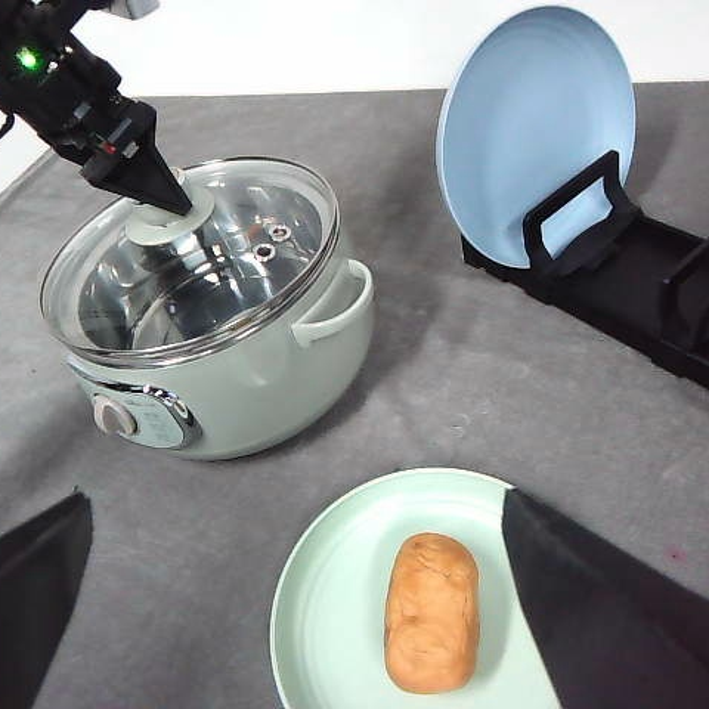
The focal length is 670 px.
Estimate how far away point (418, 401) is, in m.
0.53
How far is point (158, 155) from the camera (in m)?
0.47
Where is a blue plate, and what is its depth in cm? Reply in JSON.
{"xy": [539, 102], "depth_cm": 54.7}
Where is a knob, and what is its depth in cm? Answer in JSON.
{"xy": [115, 421], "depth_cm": 49.2}
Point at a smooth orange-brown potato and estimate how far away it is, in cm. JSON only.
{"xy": [430, 621], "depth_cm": 36.9}
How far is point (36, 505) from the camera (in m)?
0.57
